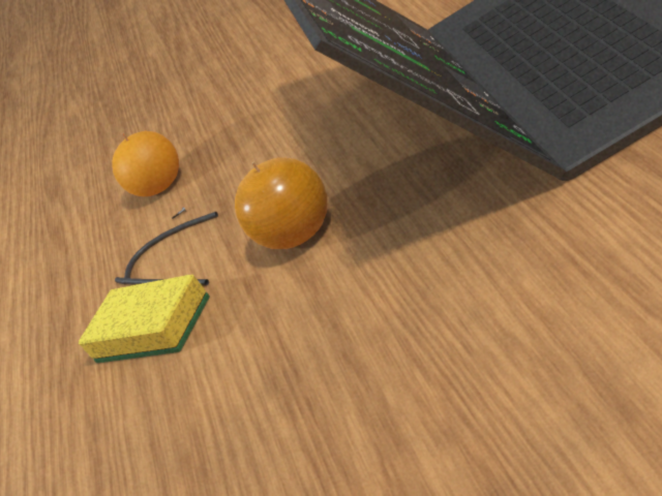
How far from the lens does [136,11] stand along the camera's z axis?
175.8cm

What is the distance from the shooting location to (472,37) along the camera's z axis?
1023 millimetres

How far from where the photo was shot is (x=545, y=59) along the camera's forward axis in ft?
3.018

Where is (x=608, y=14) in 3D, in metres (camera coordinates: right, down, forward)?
(0.245, -0.206, 0.922)

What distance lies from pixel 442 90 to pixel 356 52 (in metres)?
0.093

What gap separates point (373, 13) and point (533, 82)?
0.536 feet

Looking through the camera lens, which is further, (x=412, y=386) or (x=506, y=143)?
(x=506, y=143)

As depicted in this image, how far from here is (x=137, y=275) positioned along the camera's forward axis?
103.7 centimetres

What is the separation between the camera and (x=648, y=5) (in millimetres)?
902

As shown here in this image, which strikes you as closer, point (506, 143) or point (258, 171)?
point (506, 143)

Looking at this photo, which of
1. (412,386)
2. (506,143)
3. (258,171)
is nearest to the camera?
(412,386)

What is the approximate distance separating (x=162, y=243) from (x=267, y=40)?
1.291 feet

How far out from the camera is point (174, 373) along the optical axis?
870mm

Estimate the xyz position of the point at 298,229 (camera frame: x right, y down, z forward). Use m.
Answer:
(-0.028, -0.015, 0.885)

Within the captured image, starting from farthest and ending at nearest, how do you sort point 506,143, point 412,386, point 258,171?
point 258,171, point 506,143, point 412,386

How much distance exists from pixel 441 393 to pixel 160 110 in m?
0.772

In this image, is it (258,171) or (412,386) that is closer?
(412,386)

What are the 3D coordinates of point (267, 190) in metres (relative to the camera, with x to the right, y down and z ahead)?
(-0.054, -0.049, 0.877)

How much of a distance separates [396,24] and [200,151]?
12.22 inches

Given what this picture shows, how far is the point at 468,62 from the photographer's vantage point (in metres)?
0.991

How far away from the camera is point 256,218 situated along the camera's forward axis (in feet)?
2.893

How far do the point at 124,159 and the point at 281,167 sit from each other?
0.292 meters

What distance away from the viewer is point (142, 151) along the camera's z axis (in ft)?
3.651
